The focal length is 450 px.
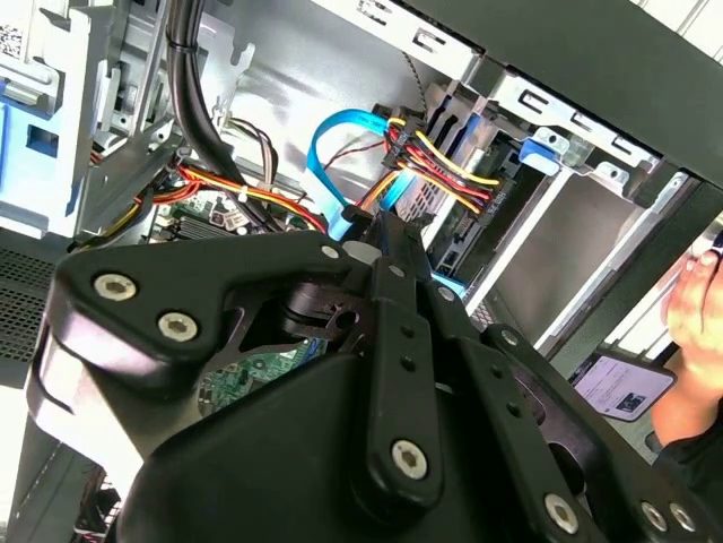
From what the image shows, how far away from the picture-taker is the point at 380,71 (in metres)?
0.318

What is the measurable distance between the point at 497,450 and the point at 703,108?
17.4cm

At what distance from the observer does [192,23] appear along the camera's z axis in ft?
0.575

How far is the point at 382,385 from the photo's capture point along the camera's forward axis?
0.244 feet

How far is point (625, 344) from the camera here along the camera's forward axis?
47.0cm

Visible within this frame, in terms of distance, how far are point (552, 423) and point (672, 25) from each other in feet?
1.148

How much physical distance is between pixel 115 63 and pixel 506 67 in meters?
0.250

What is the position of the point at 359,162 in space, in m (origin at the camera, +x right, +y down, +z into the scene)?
(0.000, -0.083, 0.350)

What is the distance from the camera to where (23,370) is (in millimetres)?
246

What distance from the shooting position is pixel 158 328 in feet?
0.224

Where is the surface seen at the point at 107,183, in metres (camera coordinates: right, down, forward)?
(-0.120, -0.041, 0.212)

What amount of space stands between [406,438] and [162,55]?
216mm

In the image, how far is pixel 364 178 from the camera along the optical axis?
0.357 meters

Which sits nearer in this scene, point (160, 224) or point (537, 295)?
point (537, 295)

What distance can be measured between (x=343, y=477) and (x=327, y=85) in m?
0.303

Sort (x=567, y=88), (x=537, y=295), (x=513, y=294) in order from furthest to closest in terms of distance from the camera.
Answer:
(x=513, y=294) → (x=537, y=295) → (x=567, y=88)

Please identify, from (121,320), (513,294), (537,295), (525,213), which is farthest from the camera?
(513,294)

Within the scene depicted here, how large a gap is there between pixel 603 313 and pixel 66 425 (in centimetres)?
22.3

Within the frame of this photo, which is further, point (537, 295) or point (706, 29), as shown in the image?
point (706, 29)

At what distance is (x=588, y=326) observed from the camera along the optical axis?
0.223 m

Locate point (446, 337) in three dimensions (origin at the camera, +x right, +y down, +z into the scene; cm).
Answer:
(2.1, 1.6, 10.7)

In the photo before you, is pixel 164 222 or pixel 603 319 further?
pixel 164 222

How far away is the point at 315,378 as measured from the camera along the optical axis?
0.262 feet
